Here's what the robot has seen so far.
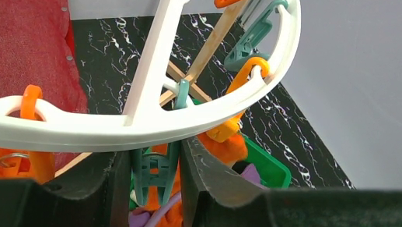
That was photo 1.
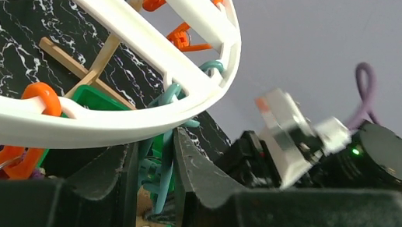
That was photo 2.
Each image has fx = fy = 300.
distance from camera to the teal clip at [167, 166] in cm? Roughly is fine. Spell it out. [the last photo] thirteen centimetres
